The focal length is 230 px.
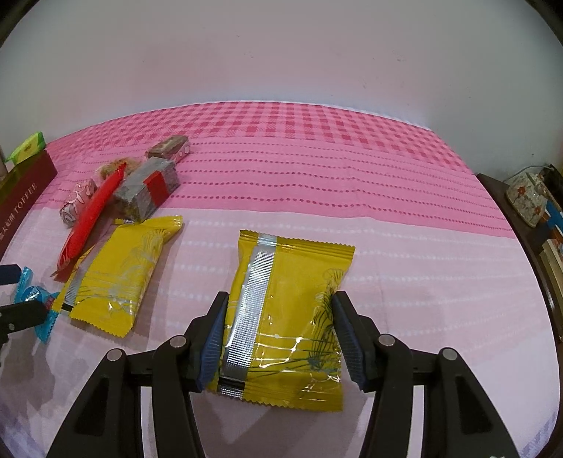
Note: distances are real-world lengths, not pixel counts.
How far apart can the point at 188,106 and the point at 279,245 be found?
1.263 feet

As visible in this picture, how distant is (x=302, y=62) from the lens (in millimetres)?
322

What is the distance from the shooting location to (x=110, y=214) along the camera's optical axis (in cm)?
16.9

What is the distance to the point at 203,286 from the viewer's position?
0.429 ft

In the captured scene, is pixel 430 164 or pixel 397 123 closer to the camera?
pixel 430 164

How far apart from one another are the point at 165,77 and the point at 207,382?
483mm

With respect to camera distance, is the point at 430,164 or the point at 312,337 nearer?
the point at 312,337

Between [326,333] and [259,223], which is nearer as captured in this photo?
[326,333]

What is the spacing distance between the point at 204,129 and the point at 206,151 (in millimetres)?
71

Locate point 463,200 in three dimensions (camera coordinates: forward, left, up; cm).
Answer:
(21.2, -22.3, 3.8)

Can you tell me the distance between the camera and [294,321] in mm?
99

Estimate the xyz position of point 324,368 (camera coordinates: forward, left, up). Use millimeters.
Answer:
(86, -19, -62)

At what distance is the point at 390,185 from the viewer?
0.698 ft

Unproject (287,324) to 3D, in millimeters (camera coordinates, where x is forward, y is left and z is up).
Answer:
(98, -3, -43)

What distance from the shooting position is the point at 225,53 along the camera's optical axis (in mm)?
309

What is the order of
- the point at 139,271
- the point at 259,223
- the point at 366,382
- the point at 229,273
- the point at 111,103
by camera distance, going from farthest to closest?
the point at 111,103 > the point at 259,223 > the point at 229,273 > the point at 139,271 > the point at 366,382

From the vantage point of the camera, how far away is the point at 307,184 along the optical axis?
0.661 ft

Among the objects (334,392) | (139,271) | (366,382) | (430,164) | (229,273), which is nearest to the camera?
(366,382)

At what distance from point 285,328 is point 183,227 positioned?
0.362 feet

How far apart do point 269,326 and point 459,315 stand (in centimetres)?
13.6

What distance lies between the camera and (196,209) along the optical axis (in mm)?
175

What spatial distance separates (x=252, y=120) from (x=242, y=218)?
20.1 cm

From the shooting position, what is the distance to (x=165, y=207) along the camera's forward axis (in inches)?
6.93
